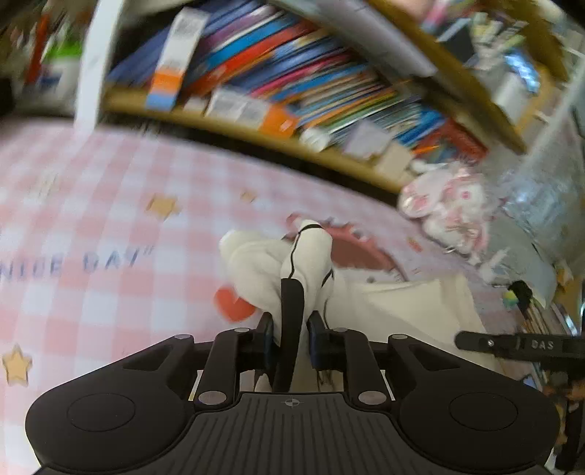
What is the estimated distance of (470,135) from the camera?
54.8 centimetres

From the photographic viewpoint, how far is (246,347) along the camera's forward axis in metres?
0.099

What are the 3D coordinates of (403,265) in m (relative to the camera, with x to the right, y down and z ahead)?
(0.163, 0.020, 0.382)

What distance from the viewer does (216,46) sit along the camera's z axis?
0.326 m

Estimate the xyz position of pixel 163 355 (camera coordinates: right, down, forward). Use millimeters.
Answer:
(-42, 33, 76)

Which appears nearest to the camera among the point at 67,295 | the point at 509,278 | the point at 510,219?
the point at 67,295

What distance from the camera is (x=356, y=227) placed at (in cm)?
39.5

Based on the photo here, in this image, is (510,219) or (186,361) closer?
(186,361)

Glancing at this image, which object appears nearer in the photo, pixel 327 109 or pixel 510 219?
pixel 327 109

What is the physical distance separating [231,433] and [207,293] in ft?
0.551

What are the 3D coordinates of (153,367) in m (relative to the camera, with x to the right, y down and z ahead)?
(-0.043, 0.035, 0.070)

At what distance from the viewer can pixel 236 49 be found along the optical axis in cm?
34.0

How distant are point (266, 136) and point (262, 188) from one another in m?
0.110

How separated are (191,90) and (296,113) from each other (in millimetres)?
193

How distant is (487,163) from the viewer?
609mm

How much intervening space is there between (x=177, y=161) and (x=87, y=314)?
23.4cm

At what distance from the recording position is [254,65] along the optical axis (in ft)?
1.206

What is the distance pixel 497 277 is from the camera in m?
0.531

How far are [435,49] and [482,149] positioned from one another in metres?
0.399

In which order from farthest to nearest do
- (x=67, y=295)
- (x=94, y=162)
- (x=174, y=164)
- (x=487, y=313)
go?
1. (x=487, y=313)
2. (x=174, y=164)
3. (x=94, y=162)
4. (x=67, y=295)

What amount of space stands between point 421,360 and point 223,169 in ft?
1.110

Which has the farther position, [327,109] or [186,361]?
[327,109]

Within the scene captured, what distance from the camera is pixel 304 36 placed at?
34.9 cm
